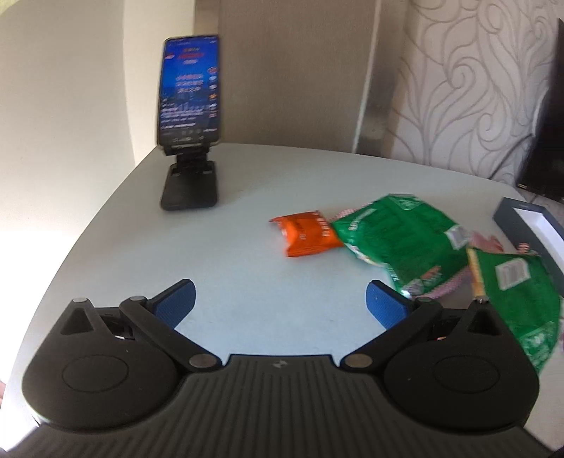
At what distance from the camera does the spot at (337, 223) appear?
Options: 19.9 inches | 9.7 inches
9.7 inches
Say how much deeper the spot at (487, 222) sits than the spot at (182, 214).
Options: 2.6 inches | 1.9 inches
1.9 inches
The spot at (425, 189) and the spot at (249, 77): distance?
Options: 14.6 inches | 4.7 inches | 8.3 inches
14.6 inches
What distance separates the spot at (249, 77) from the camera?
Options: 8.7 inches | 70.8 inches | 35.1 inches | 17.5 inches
17.5 inches
